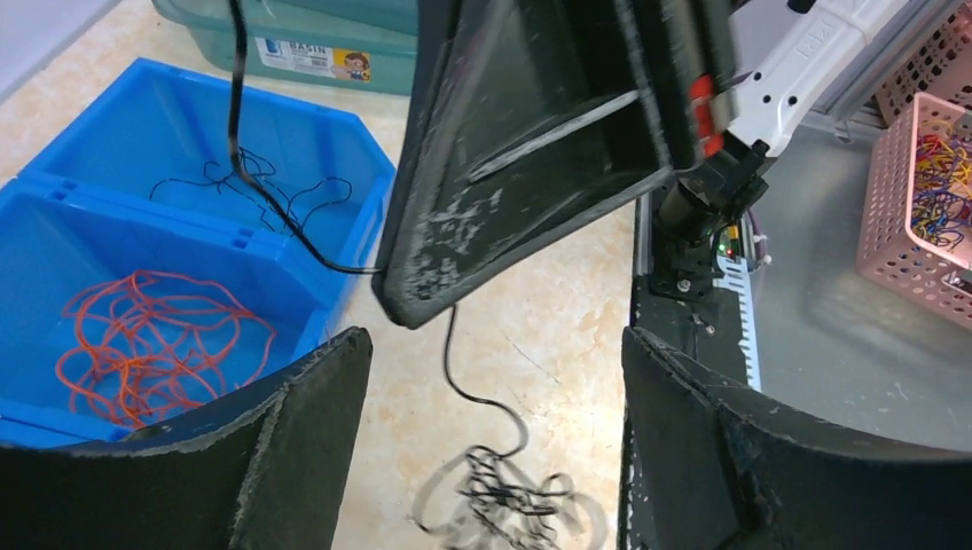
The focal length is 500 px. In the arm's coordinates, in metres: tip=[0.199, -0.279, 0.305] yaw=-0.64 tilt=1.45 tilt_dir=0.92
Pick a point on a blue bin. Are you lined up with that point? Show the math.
Blue bin: pixel (86, 229)
Going straight down, the gripper lands at: (494, 339)
Error right in the image ≈ -0.298 m
Error up in the image ≈ 0.168 m
Image right, in the arm's axes = (cos(yaw), sin(yaw)) = (cos(-0.64), sin(-0.64)) = (0.802, -0.597)
Image up, in the arm's axes = (-sin(yaw), cos(yaw)) = (0.597, 0.802)
Move = error right × image right + error up × image up = -0.298 × (0.802, -0.597) + 0.168 × (0.597, 0.802) = (-0.139, 0.313) m
Target = tip + move = (0.199, -0.279) + (-0.139, 0.313) = (0.060, 0.034) m
Distance to move = √((-0.139)² + 0.313²) = 0.342 m
Lined up (within 0.02 m)? 0.342 ≥ 0.02, so no
